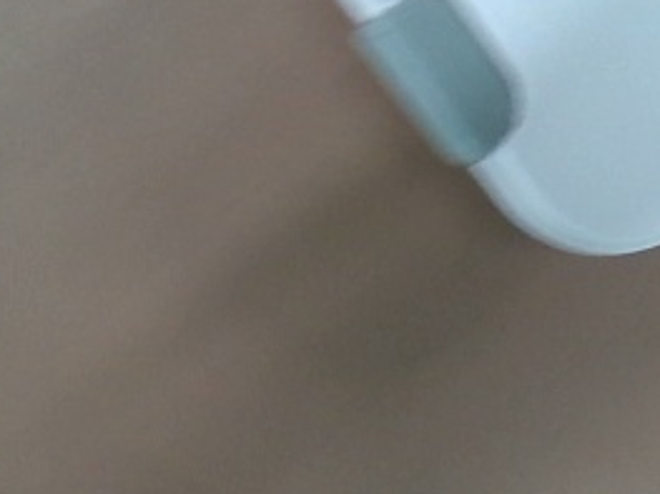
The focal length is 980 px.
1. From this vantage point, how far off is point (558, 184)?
Approx. 37.7 centimetres
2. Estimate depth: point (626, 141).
Approx. 37.7 centimetres
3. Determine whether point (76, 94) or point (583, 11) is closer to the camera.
Point (583, 11)
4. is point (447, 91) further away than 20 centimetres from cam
Yes
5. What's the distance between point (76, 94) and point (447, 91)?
Approx. 20.7 centimetres
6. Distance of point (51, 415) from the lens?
Approx. 52.4 centimetres
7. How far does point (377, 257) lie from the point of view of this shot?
Approx. 53.0 centimetres
